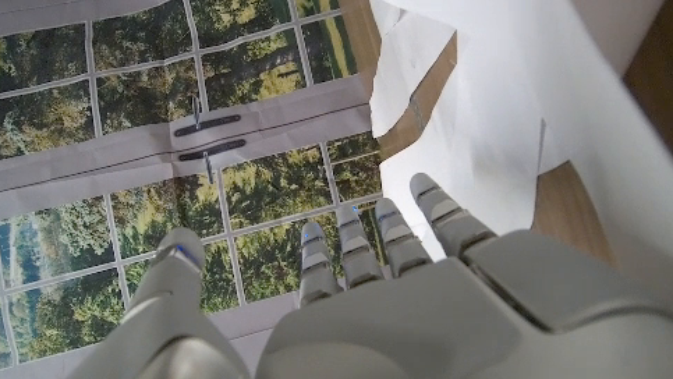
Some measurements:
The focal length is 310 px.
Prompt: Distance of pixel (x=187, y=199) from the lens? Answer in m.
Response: 0.543 m.

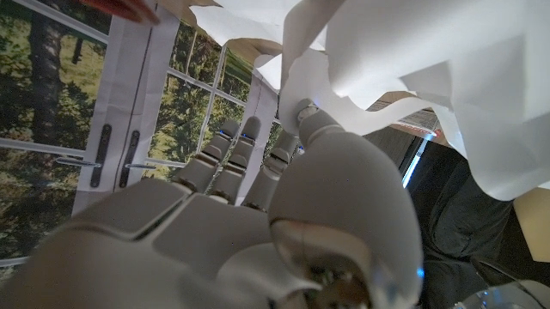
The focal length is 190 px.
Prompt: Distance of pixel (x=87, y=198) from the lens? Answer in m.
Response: 0.387 m.

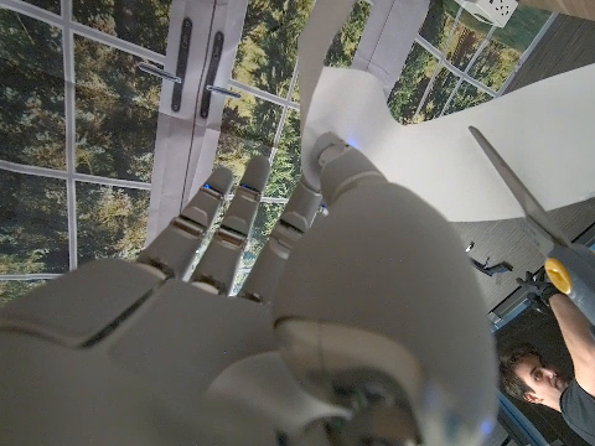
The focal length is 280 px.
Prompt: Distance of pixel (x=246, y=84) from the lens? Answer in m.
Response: 0.486 m.

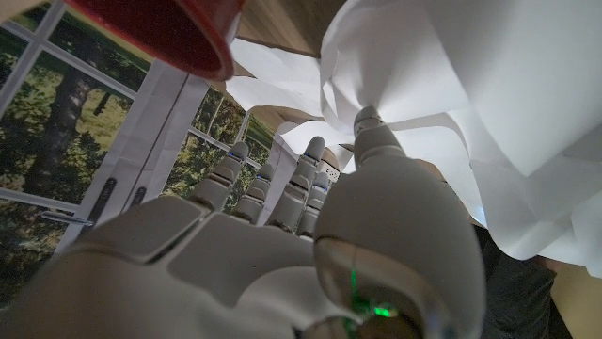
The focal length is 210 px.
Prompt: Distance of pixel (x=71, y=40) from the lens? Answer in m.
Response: 0.309 m.

